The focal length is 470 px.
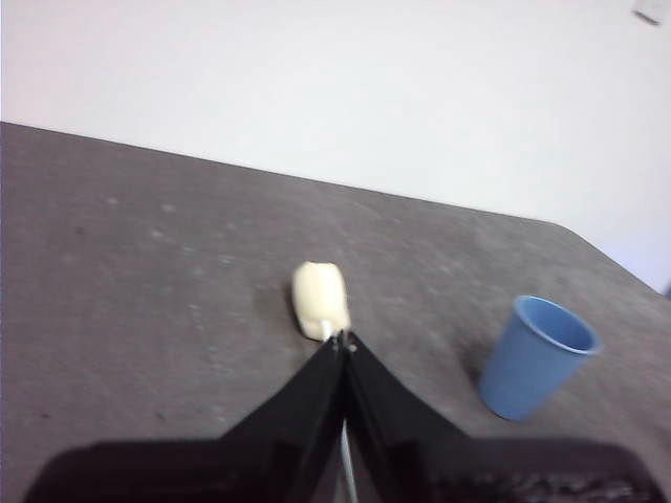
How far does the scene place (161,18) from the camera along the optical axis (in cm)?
64.3

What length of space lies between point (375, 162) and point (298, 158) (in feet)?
0.494

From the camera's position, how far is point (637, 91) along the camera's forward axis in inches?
39.15

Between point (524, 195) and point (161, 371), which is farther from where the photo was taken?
point (524, 195)

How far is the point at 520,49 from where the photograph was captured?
854 millimetres

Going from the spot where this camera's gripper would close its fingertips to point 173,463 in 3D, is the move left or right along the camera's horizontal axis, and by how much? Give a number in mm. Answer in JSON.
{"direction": "left", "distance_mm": 19}

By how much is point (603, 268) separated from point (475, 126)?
408mm

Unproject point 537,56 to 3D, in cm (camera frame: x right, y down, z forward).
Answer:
(35.3, -35.8, 87.1)

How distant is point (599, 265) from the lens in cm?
100.9

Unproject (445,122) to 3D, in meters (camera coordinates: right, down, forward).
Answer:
(0.188, -0.242, 0.884)

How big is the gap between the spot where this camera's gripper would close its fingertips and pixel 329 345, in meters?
0.013

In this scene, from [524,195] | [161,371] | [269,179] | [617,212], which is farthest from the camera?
[617,212]

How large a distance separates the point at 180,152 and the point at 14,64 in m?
0.235

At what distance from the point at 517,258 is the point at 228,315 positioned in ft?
1.979

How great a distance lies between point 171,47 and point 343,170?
0.343 meters

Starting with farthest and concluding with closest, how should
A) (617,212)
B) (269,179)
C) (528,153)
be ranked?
1. (617,212)
2. (528,153)
3. (269,179)

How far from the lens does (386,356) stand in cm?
49.3

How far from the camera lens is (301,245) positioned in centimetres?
63.9

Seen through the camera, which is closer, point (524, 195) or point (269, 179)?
point (269, 179)

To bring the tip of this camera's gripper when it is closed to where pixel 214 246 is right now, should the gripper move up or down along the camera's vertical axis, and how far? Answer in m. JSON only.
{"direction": "up", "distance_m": 0.033}

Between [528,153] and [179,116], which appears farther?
[528,153]

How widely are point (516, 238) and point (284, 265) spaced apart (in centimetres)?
58.3

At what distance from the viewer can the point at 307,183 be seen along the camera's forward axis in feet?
2.765

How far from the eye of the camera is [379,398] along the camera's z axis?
3.62 inches

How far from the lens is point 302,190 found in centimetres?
81.1

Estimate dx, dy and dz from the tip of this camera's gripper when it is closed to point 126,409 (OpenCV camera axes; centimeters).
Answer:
(-15.3, 8.4, 20.5)

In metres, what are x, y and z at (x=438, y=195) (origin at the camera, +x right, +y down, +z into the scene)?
(0.196, -0.117, 0.980)
